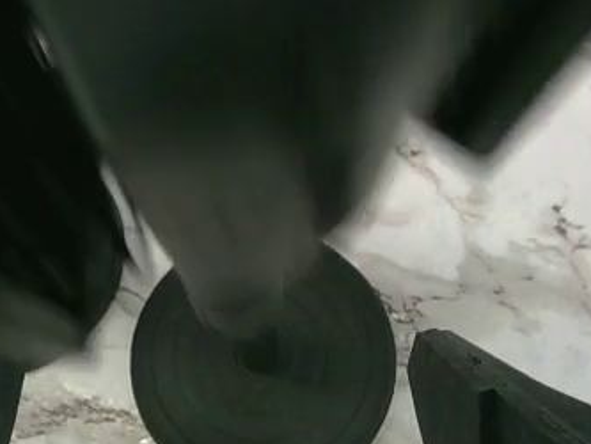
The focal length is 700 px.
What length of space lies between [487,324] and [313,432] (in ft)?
0.29

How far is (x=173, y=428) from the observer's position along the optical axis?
27.1cm

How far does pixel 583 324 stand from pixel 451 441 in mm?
194

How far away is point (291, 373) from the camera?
0.27 metres

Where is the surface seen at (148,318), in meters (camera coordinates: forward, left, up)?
(0.287, 0.062, -0.040)

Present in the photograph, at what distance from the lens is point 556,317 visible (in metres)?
0.30

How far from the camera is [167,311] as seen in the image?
28.5 centimetres

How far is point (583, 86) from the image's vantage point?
0.34 meters

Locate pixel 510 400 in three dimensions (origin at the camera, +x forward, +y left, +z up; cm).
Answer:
(10.1, -3.1, -2.6)

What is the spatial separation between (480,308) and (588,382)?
0.05 m

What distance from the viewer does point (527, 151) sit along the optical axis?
0.32 meters

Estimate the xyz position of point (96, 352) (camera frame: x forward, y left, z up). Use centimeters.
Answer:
(29.5, 8.6, -5.7)

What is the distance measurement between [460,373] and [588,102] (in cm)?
25.2

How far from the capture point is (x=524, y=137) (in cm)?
32.7

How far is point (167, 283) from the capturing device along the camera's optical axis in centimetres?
29.0

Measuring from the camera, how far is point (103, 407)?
286mm
